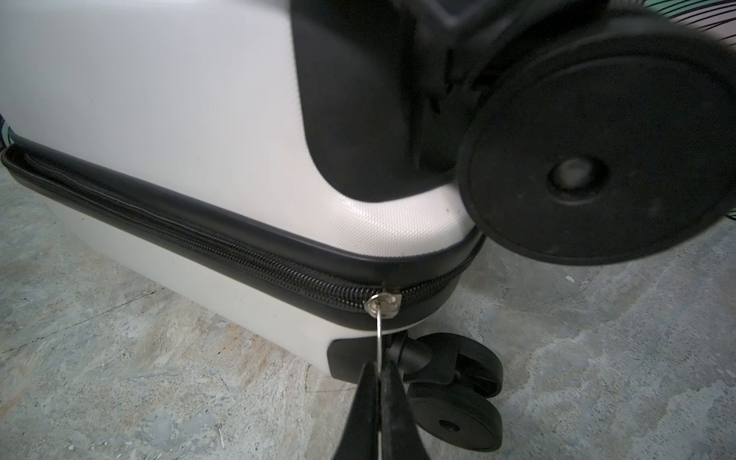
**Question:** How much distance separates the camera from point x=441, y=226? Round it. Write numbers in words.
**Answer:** four inches

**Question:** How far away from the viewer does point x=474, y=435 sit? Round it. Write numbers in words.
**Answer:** six inches

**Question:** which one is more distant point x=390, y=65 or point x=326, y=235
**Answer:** point x=326, y=235

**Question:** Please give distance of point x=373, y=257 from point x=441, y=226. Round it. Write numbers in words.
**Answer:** one inch

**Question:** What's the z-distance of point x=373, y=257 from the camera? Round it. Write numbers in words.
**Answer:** four inches

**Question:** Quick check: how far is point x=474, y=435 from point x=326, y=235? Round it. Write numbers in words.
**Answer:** six inches

